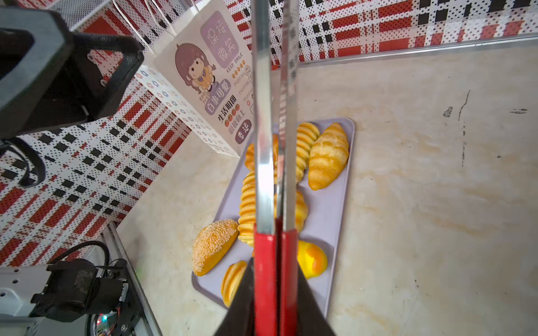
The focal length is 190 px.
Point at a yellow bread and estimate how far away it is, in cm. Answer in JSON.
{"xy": [217, 236], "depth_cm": 34.9}
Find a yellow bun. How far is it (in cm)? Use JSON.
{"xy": [236, 270], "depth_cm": 30.2}
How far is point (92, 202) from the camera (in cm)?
61.7
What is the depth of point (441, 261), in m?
0.23
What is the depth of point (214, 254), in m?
0.34
